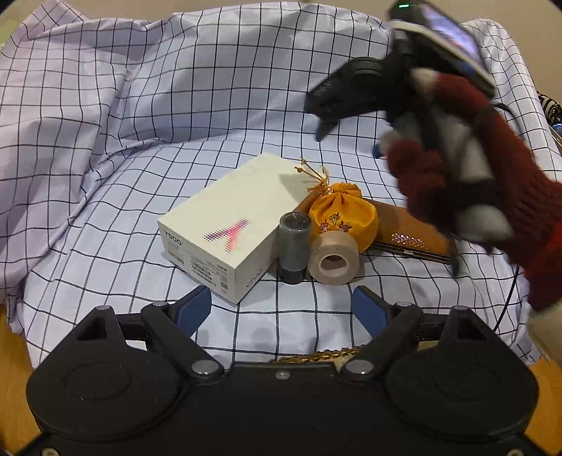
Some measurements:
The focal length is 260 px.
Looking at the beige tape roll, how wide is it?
Best guess: 47 mm.

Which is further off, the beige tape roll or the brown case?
I'd go with the brown case.

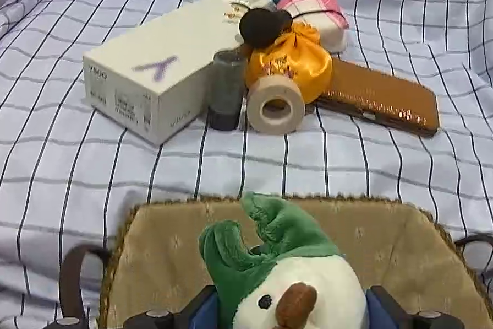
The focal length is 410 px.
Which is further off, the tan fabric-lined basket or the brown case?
I'd go with the brown case.

